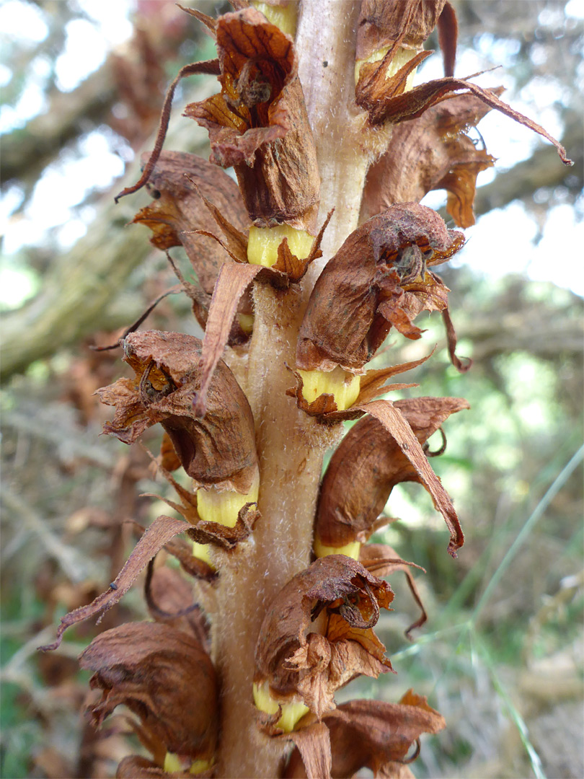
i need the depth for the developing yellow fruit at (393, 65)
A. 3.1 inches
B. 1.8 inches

A

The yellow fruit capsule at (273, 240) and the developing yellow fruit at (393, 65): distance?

0.9 inches

